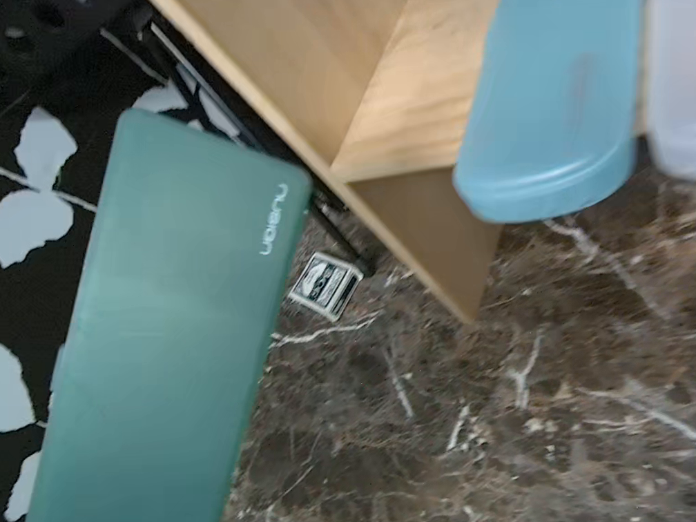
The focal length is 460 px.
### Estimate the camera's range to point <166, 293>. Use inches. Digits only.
7.4

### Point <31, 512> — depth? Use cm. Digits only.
19.2

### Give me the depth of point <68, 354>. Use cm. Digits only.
18.9

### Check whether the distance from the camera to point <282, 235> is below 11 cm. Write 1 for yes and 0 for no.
0

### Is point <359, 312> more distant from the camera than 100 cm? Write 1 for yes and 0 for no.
0

